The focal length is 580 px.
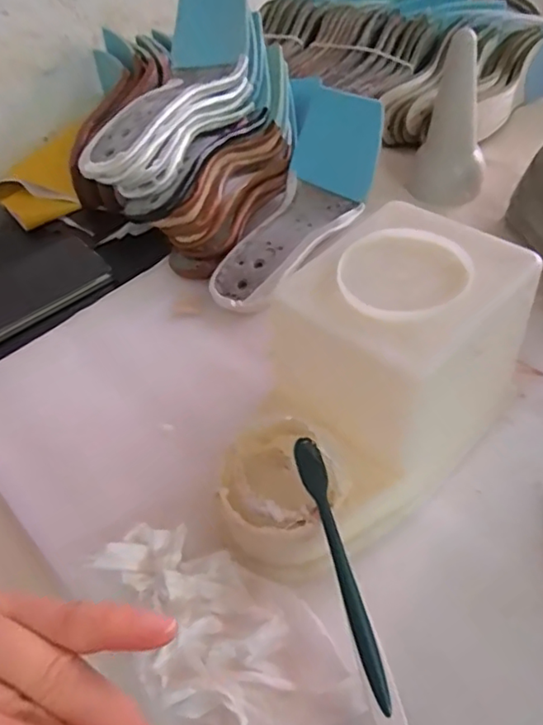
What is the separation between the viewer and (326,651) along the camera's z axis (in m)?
0.279

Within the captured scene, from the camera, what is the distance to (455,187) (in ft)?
1.748

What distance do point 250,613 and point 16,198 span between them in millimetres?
507

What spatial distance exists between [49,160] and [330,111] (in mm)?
332

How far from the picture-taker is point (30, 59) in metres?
0.614

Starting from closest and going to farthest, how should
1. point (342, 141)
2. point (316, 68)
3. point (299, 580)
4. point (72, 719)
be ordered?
point (72, 719) → point (299, 580) → point (342, 141) → point (316, 68)

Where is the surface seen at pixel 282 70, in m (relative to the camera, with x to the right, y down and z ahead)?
(0.010, -0.274, 0.545)

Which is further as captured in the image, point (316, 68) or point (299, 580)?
point (316, 68)

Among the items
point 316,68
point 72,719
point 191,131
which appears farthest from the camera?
point 316,68

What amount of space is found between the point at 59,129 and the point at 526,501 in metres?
0.608

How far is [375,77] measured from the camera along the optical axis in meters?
0.607

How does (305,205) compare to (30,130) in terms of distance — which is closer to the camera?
(305,205)

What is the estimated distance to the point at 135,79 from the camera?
1.920 feet

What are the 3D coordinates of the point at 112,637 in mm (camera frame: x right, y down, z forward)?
(-46, 79, 167)

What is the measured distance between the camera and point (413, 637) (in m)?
0.280

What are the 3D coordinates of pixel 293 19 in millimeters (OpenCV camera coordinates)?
(26, -407, 688)

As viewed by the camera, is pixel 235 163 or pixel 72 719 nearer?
pixel 72 719

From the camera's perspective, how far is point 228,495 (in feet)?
1.012

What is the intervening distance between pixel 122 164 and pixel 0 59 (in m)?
0.286

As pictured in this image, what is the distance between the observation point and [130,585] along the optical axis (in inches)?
12.37

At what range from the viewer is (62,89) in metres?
0.649

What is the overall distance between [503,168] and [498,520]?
39.6 cm

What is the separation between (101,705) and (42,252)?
0.456m
